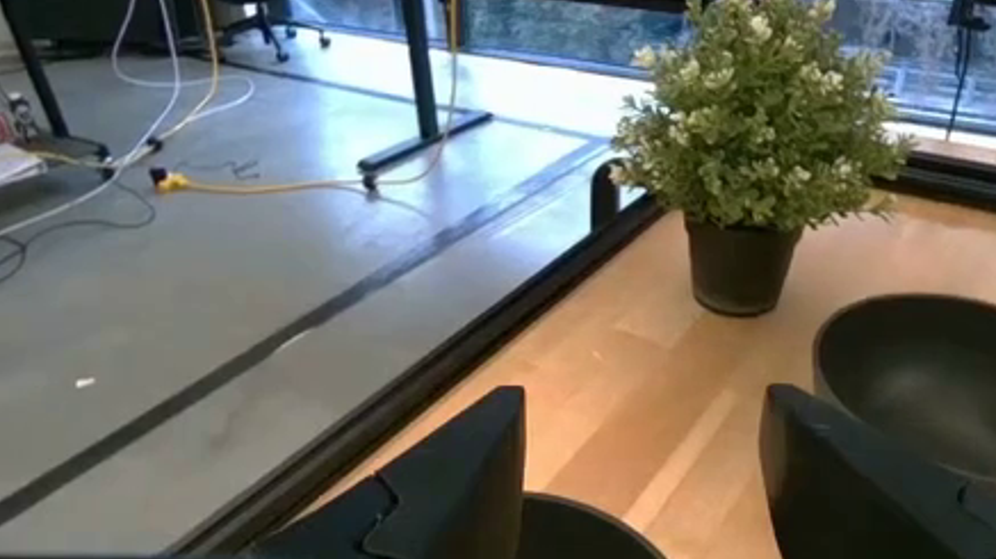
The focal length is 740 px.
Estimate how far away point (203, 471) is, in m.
1.60
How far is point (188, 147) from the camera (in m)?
3.20
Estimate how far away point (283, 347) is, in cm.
198.2
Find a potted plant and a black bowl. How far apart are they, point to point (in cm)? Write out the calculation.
Potted plant: at (753, 144), depth ~ 43.8 cm
Black bowl: at (981, 386), depth ~ 43.1 cm
Gap across the image ~ 19.5 cm
Depth gap = 43.8 - 43.1 = 0.7 cm
Distance = sqrt(gap across the image**2 + depth gap**2) = sqrt(19.5**2 + 0.7**2) = 19.5 cm
